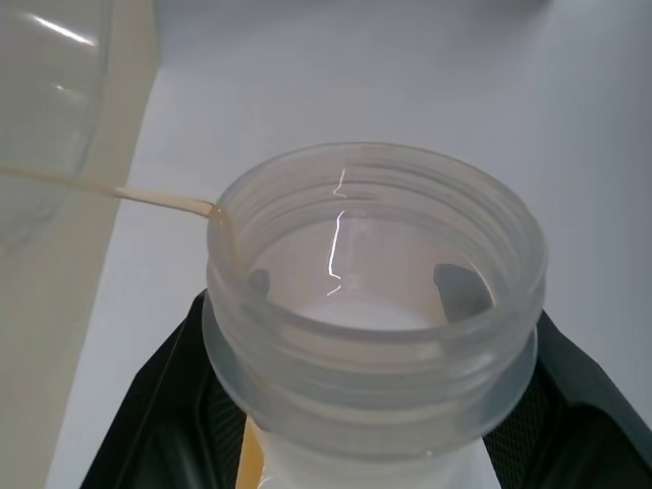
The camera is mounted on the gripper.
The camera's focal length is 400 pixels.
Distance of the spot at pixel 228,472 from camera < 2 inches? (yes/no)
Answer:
No
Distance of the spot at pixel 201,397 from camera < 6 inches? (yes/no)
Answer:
Yes
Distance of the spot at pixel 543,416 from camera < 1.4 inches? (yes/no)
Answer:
No
